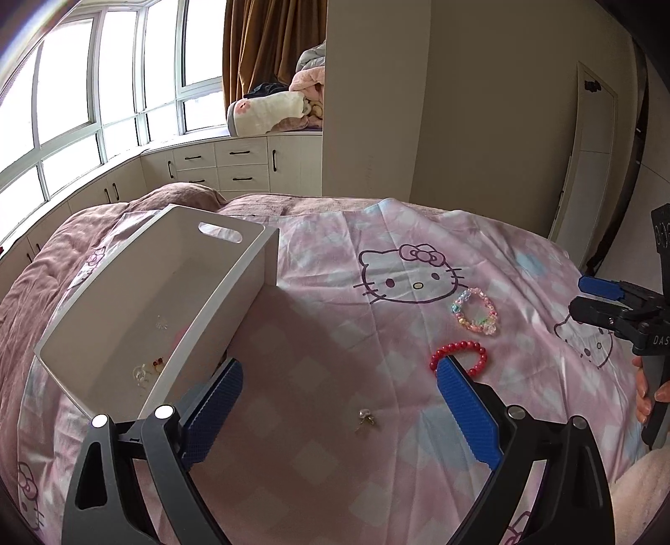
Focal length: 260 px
Tell which is farther away: the spot at pixel [436, 419] or the spot at pixel [491, 110].
the spot at pixel [491, 110]

What's the range from the camera to the spot at pixel [332, 458]?
8.0in

What is the depth value of the spot at pixel [514, 424]?
2.3in

Between the spot at pixel [373, 340] and the spot at pixel [268, 281], which is nearer the lens?
the spot at pixel [373, 340]

For the log: distance between the spot at pixel [373, 340] and the spot at pixel [268, 281]?
6.9in

I'd like the distance from the camera to the spot at pixel [263, 94].
42.9in

